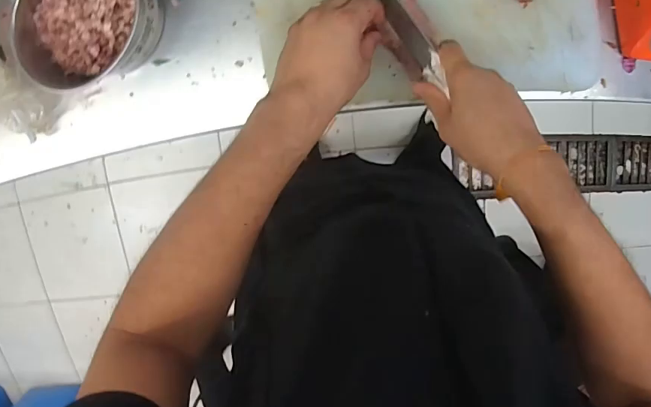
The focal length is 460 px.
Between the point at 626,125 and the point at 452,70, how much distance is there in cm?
135.6

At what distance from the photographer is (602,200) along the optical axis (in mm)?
1434

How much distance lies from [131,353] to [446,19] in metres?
0.45

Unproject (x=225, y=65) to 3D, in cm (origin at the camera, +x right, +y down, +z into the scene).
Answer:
(-11.2, -15.9, 50.4)

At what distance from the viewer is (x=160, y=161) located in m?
1.39

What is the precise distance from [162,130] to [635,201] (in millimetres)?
1633

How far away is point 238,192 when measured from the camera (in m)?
0.37

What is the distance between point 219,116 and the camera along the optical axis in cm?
52.1

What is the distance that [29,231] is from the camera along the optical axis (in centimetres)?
144.1

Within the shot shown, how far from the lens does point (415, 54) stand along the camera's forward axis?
444 mm

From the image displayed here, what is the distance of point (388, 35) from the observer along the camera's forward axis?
18.29 inches

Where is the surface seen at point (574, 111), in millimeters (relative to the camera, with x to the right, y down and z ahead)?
(823, -332, 1361)

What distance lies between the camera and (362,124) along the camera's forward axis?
54.13 inches

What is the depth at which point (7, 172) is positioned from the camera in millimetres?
538

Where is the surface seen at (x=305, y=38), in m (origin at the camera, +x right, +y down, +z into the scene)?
(-0.016, -0.144, 0.384)
